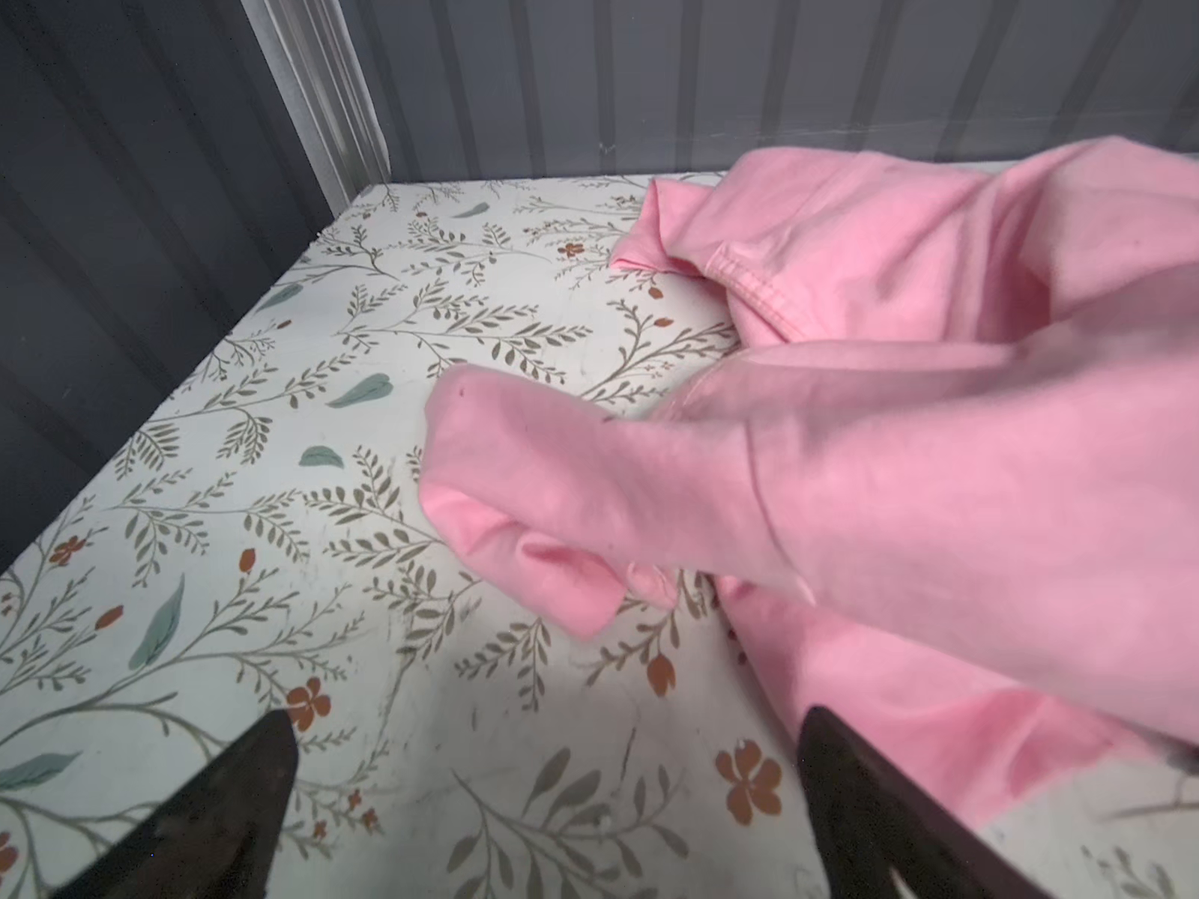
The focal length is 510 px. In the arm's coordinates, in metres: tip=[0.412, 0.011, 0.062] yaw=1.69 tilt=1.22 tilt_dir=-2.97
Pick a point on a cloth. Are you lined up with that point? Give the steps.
Cloth: pixel (957, 485)
Going straight down, the gripper lands at: (569, 800)
Error right in the image ≈ 0.071 m
Error up in the image ≈ 0.023 m
Image right, in the arm's axes = (cos(yaw), sin(yaw)) = (cos(1.69), sin(1.69)) = (-0.119, 0.993)
Image up, in the arm's axes = (-sin(yaw), cos(yaw)) = (-0.993, -0.119)
Move = error right * image right + error up * image up = 0.071 * (-0.119, 0.993) + 0.023 * (-0.993, -0.119) = (-0.031, 0.068) m
Target = tip + move = (0.412, 0.011) + (-0.031, 0.068) = (0.381, 0.079) m
Distance to move = sqrt((-0.031)^2 + 0.068^2) = 0.075 m
Lined up (within 0.02 m)? 0.075 >= 0.02, so no
